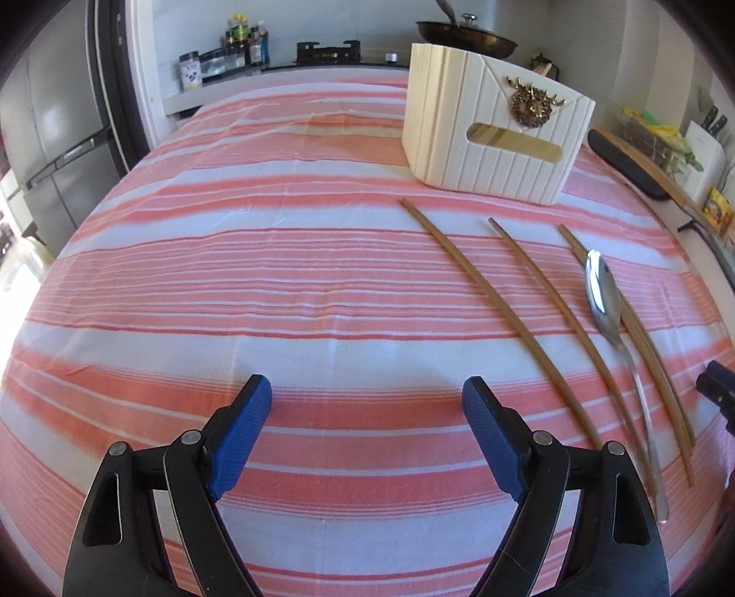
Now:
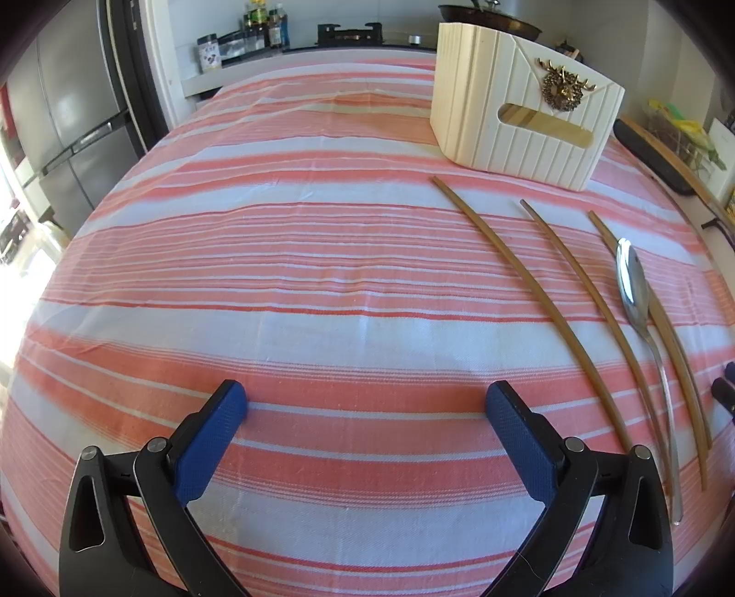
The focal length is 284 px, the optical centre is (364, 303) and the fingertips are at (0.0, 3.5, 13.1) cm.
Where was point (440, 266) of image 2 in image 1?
[406, 288]
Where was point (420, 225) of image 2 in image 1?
[387, 248]
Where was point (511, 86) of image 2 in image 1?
[480, 106]
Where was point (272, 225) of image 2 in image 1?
[246, 251]
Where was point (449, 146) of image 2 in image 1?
[418, 167]
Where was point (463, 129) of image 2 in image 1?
[432, 151]
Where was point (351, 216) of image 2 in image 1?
[321, 241]
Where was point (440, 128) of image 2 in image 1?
[411, 149]
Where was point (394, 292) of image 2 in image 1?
[362, 315]
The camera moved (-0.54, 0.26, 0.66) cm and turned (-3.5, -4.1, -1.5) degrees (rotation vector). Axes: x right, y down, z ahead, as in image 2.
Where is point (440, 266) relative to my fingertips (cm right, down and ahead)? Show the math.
Match in image 1: (406, 288)
Lens distortion: too large to triangulate
Depth by eye ≈ 14.6 cm
Right of the camera = (x - centre x) * depth / focal length = (440 - 364) * 14.6 / 284 = 3.9 cm
Down from the camera = (y - centre y) * depth / focal length = (266 - 303) * 14.6 / 284 = -1.9 cm
From the fingertips = (right, down, depth) - fingertips = (3.9, -1.9, 14.6) - (0.0, 3.5, 13.1) = (3.9, -5.4, 1.5) cm
Would closing now pinch that exact spot? no
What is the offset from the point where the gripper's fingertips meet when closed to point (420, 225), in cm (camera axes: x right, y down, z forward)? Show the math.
Match in image 1: (387, 248)
Lens distortion: too large to triangulate
Depth by eye ≈ 16.3 cm
Right of the camera ≈ 3.3 cm
Down from the camera ≈ -4.7 cm
From the fingertips = (right, down, depth) - fingertips = (3.3, -4.7, 16.3) - (0.0, 3.5, 13.1) = (3.3, -8.2, 3.2) cm
Would closing now pinch that exact spot? no
